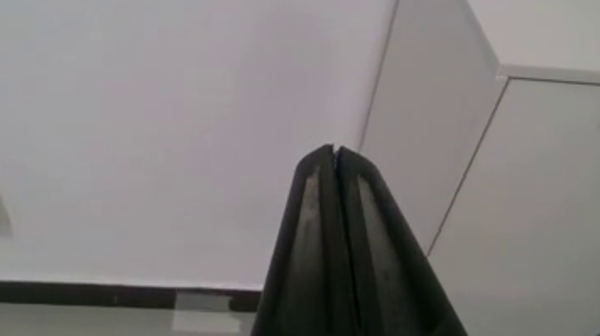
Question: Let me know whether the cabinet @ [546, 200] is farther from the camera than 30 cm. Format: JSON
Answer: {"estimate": true}

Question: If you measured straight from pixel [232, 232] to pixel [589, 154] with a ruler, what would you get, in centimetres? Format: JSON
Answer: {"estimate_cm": 57.9}

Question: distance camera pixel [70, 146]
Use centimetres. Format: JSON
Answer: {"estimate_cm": 72.9}

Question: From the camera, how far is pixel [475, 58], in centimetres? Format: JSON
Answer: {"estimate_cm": 38.1}

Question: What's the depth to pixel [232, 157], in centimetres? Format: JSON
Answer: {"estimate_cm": 75.4}

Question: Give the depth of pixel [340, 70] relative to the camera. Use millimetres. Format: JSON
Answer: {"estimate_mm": 663}

